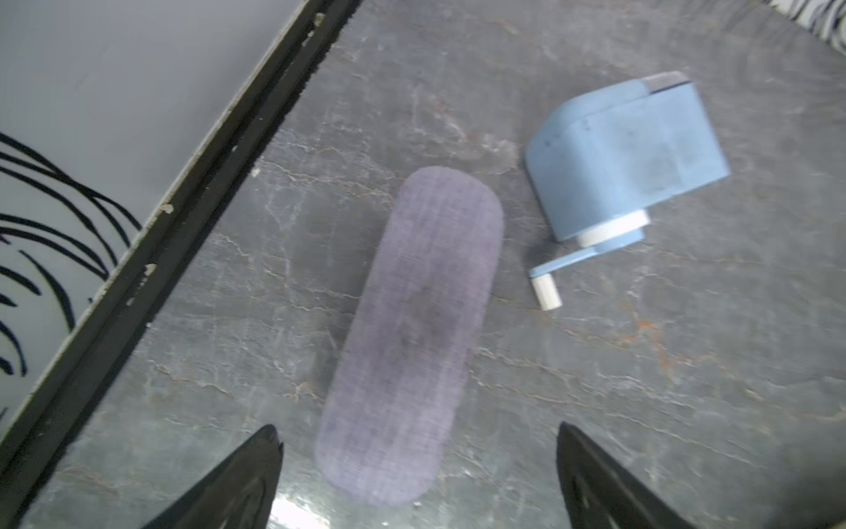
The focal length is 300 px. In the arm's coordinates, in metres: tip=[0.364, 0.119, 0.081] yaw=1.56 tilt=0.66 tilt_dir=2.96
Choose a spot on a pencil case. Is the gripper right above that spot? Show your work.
Pencil case: pixel (412, 329)
Where the gripper would land: (409, 401)
Gap right in the picture ≈ 0.001 m
Gap up in the picture ≈ 0.031 m
Picture right, in the arm's axes = (cos(yaw), sin(yaw)) = (cos(1.56), sin(1.56)) = (0.011, 1.000)
Picture up, in the arm's axes = (-sin(yaw), cos(yaw)) = (-1.000, 0.011)
Move = gap right × picture right + gap up × picture up = 0.001 × (0.011, 1.000) + 0.031 × (-1.000, 0.011) = (-0.031, 0.001) m
Target = tip + move = (0.364, 0.119) + (-0.031, 0.001) = (0.333, 0.120) m
Distance to move = √((-0.031)² + 0.001²) = 0.031 m
Lined up (within 0.02 m)? 0.031 ≥ 0.02, so no
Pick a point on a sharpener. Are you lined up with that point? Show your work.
Sharpener: pixel (627, 151)
Where the gripper would land: (409, 401)
Gap right in the picture ≈ 0.107 m
Gap up in the picture ≈ 0.111 m
Picture right, in the arm's axes = (cos(yaw), sin(yaw)) = (cos(1.56), sin(1.56)) = (0.011, 1.000)
Picture up, in the arm's axes = (-sin(yaw), cos(yaw)) = (-1.000, 0.011)
Move = gap right × picture right + gap up × picture up = 0.107 × (0.011, 1.000) + 0.111 × (-1.000, 0.011) = (-0.110, 0.108) m
Target = tip + move = (0.364, 0.119) + (-0.110, 0.108) = (0.254, 0.227) m
Distance to move = √((-0.110)² + 0.108²) = 0.154 m
Lined up (within 0.02 m)? 0.154 ≥ 0.02, so no
